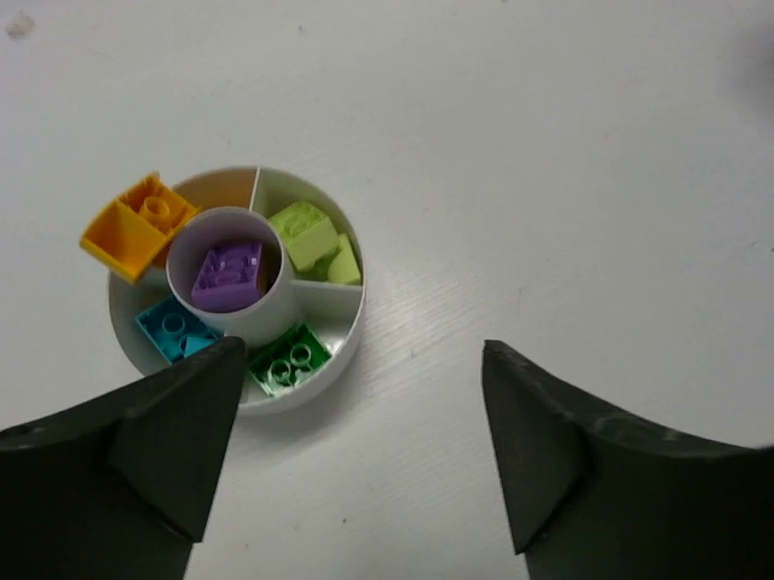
the purple brick sideways distance from gripper (cm; use signs: + is left): +7.2
lateral move to align with the green lego at <296, 355> (cm; use signs: + is left): +4.7
the purple brick approach depth from fingertips (cm): 7.9
